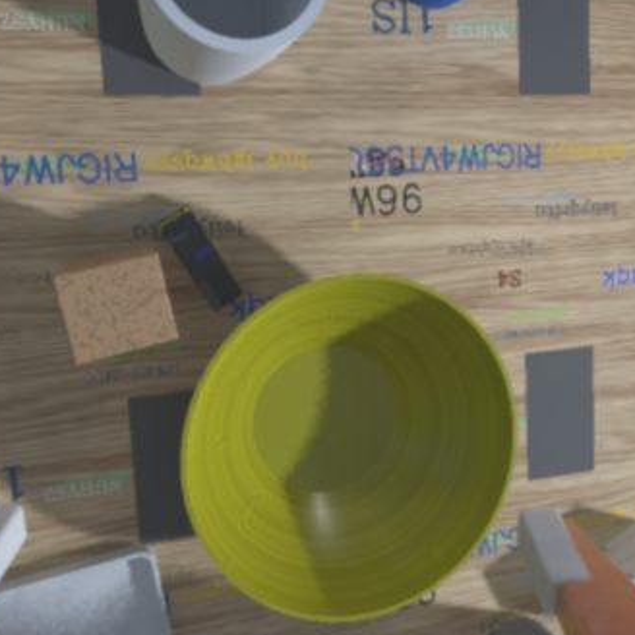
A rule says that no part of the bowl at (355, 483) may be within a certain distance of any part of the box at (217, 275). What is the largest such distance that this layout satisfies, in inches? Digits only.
0.9
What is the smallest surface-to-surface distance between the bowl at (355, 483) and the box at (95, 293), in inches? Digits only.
1.0
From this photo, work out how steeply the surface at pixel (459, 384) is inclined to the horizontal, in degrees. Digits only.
54
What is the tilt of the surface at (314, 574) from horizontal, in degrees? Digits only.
56
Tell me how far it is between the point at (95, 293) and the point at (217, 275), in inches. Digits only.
4.3
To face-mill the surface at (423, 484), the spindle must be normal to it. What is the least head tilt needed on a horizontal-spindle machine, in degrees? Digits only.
41
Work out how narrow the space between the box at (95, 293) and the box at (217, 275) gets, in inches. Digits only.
0.4
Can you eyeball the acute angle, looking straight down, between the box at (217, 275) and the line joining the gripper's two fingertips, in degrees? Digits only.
58
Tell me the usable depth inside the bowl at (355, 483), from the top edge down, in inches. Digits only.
2.1
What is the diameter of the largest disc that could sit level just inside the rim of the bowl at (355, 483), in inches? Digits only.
6.1
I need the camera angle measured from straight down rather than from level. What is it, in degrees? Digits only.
17
